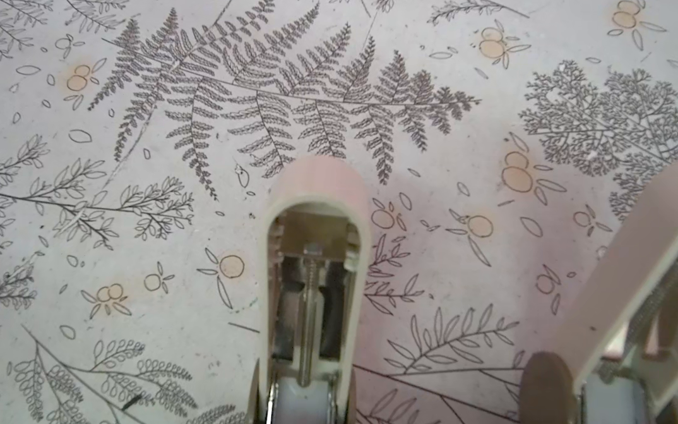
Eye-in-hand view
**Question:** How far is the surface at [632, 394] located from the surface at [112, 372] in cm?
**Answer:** The surface at [632, 394] and the surface at [112, 372] sit about 14.3 cm from each other.

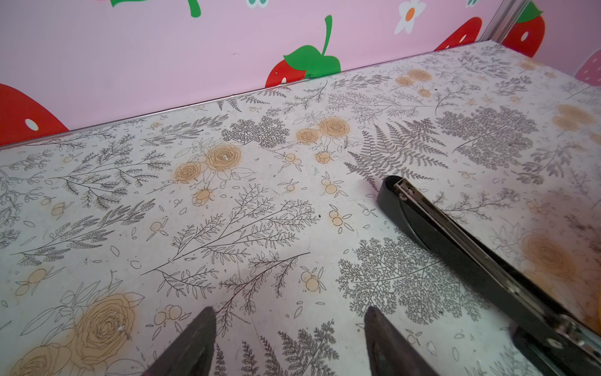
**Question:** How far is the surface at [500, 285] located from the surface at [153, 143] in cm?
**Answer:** The surface at [500, 285] and the surface at [153, 143] sit about 35.3 cm from each other.

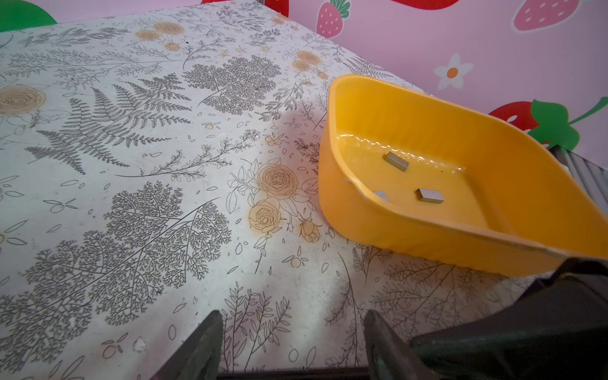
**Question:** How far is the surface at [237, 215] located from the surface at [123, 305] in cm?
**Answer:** The surface at [237, 215] and the surface at [123, 305] sit about 8.6 cm from each other.

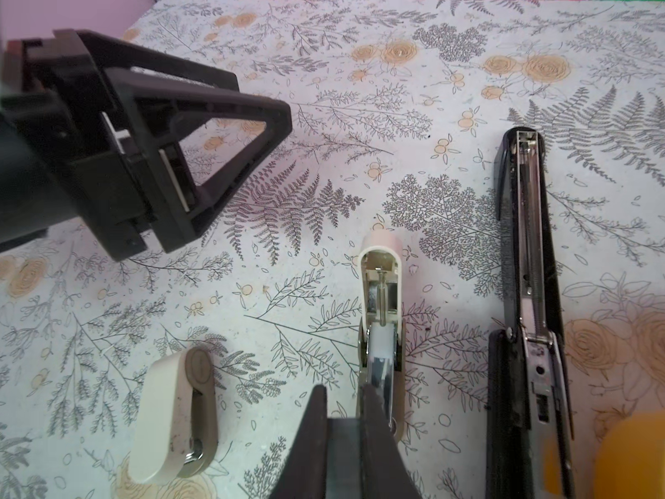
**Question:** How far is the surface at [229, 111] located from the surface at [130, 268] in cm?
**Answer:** The surface at [229, 111] and the surface at [130, 268] sit about 20.0 cm from each other.

